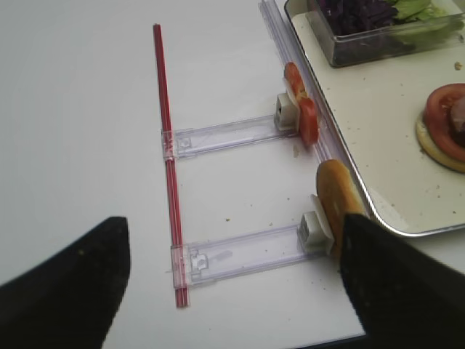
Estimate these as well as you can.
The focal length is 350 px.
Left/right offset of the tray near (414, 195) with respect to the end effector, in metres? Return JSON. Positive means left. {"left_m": -0.177}
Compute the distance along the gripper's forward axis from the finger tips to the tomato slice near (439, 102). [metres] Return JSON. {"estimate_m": 0.265}
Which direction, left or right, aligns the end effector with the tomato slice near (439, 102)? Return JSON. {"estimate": "right"}
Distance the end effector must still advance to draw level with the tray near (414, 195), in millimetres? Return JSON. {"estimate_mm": 207}
